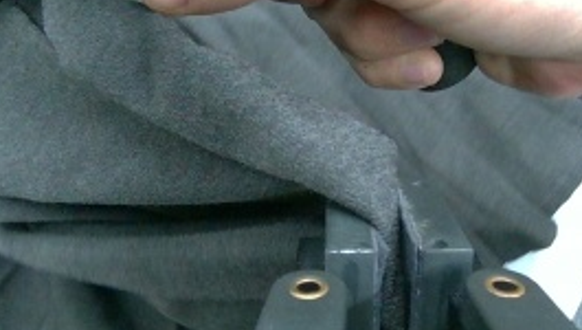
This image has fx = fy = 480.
The distance from the camera to the spot at (284, 49) is 309 mm.
The spot at (370, 280) has a depth from the camera of 80 mm.
From the spot at (284, 49) to the spot at (512, 71) it is 202 mm.
The spot at (12, 315) appears at a camera distance of 226 mm.
Straight-line distance, the spot at (12, 315) to the spot at (363, 276): 206 mm.
